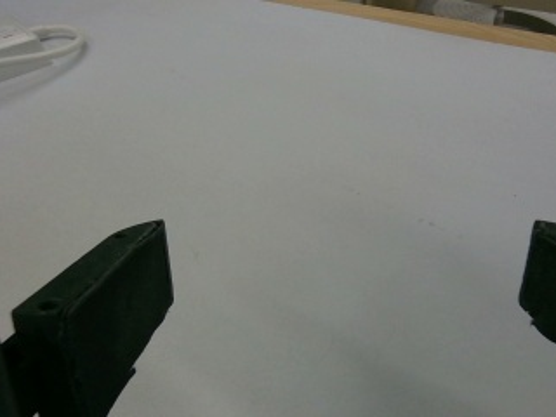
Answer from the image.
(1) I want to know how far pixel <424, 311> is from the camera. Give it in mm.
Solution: About 152 millimeters
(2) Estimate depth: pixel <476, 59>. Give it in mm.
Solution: About 295 millimeters
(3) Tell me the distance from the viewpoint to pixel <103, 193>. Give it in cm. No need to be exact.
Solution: About 22 centimeters
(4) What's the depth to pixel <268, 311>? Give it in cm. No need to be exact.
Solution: About 16 centimeters
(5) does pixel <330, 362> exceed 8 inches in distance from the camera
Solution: No
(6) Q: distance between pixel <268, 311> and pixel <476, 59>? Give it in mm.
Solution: About 271 millimeters
